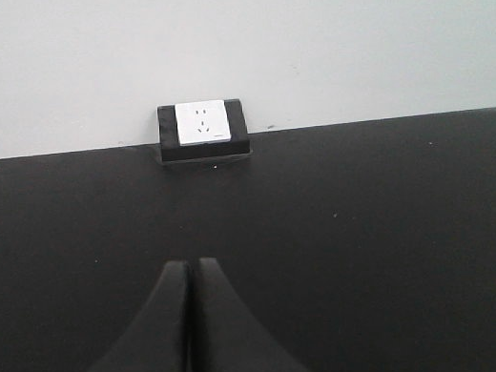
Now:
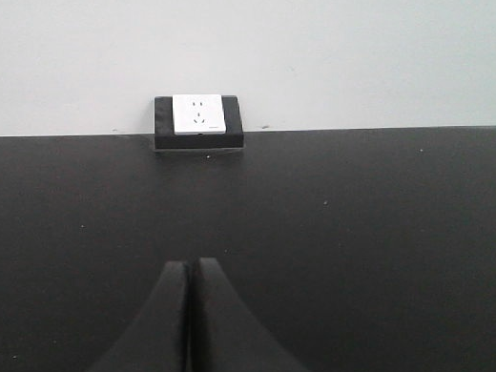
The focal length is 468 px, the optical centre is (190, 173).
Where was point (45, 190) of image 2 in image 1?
[57, 217]
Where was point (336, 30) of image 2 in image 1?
[335, 24]
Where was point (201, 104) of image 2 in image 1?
[205, 112]
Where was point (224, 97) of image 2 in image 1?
[227, 102]
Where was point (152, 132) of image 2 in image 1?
[158, 142]
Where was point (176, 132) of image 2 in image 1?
[182, 143]
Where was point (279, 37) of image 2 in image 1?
[278, 37]
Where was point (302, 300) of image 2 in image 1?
[319, 330]
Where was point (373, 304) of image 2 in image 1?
[389, 329]
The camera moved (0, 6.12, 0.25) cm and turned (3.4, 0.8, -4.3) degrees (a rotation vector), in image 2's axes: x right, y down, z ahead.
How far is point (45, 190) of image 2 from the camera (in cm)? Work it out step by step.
In image 1: (57, 217)
Lens distortion: small
Corrected for the turn = (57, 217) rotated by (-3.4, -0.8, 4.3) degrees = (45, 235)
Parallax in y = 235 − 190 = 45 px
Pixels from centre = 235 − 173 = 62 px
Depth = (focal length × move down − pixels from centre × move ahead) ÷ parallax = (468 × 6.12 − 62 × 0.25) ÷ 45 = (2864.16 − 15.5) ÷ 45 = 2848.66 ÷ 45 = 63.3 cm
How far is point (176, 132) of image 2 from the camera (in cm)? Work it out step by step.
In image 1: (182, 143)
Lens distortion: small
Corrected for the turn = (182, 143) rotated by (-3.4, -0.8, 4.3) degrees = (177, 170)
Parallax in y = 170 − 132 = 38 px
Pixels from centre = 170 − 173 = -3 px
Depth = (focal length × move down − pixels from centre × move ahead) ÷ parallax = (468 × 6.12 − (-3) × 0.25) ÷ 38 = (2864.16 − (-0.75)) ÷ 38 = 2864.91 ÷ 38 = 75.4 cm
